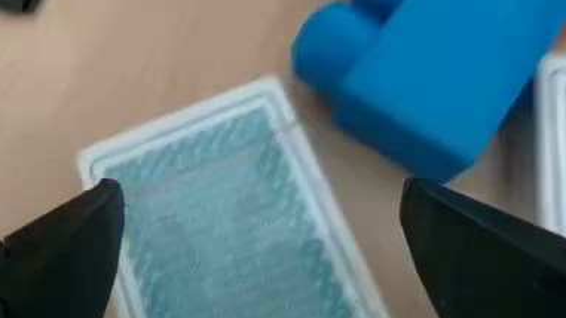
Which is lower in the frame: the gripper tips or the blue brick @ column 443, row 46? The gripper tips.
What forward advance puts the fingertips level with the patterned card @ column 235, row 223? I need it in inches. 1.3 inches.
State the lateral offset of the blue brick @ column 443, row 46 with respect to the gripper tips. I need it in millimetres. 51 millimetres right.
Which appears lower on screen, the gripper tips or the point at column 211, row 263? The point at column 211, row 263.
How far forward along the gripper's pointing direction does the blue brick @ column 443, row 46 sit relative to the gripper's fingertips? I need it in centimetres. 3.2 centimetres.
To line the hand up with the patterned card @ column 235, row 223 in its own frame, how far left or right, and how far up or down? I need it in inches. 0.2 inches left and 1.1 inches down.
